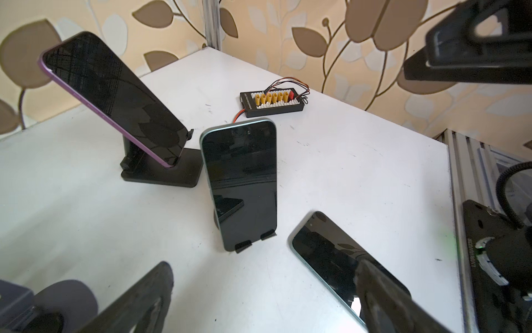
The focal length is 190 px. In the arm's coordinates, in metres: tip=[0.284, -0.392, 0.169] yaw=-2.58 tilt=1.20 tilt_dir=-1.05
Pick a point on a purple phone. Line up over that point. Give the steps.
Purple phone: pixel (80, 64)
Spot straight below the gripper: (251, 313)
Offset right in the image ≈ -0.180 m
Offset up in the image ≈ 0.166 m
Image right, in the arm's axes = (cos(yaw), sin(yaw)) = (cos(-2.58), sin(-2.58)) = (-0.846, -0.533)
Image up, in the arm's axes = (-sin(yaw), cos(yaw)) = (0.533, -0.846)
Move = offset right · image right + offset up · image up = -0.180 · (-0.846, -0.533) + 0.166 · (0.533, -0.846) = (0.241, -0.044) m
Goal = tip + move = (0.284, -0.392) + (0.241, -0.044) = (0.525, -0.436) m
Length of the move = √(0.241² + (-0.044)²) = 0.245 m
Lined up to begin with (within 0.02 m)? 0.245 ≥ 0.02, so no
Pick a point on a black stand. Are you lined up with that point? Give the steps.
Black stand: pixel (143, 169)
Spot straight below the gripper: (251, 313)
Offset right in the image ≈ -0.180 m
Offset up in the image ≈ 0.172 m
Image right, in the arm's axes = (cos(yaw), sin(yaw)) = (cos(-2.58), sin(-2.58)) = (-0.846, -0.533)
Image up, in the arm's axes = (-sin(yaw), cos(yaw)) = (0.533, -0.846)
Move = offset right · image right + offset up · image up = -0.180 · (-0.846, -0.533) + 0.172 · (0.533, -0.846) = (0.244, -0.050) m
Goal = tip + move = (0.284, -0.392) + (0.244, -0.050) = (0.528, -0.442) m
Length of the move = √(0.244² + (-0.050)²) = 0.249 m
Lined up (within 0.02 m)? 0.249 ≥ 0.02, so no
